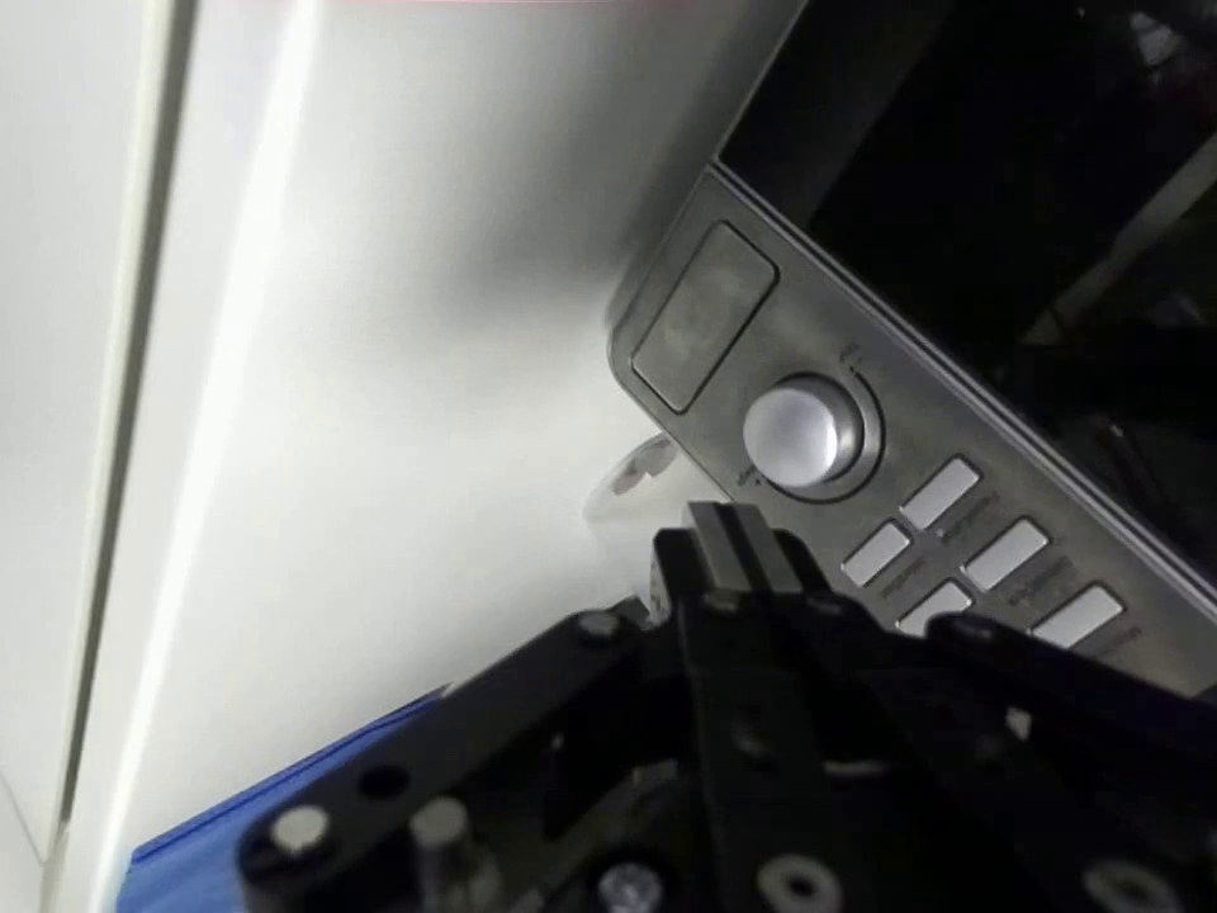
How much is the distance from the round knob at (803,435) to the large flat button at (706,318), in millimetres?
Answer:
51mm
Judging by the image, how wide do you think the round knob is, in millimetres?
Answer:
34mm
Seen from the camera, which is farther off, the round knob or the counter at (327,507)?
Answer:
the counter
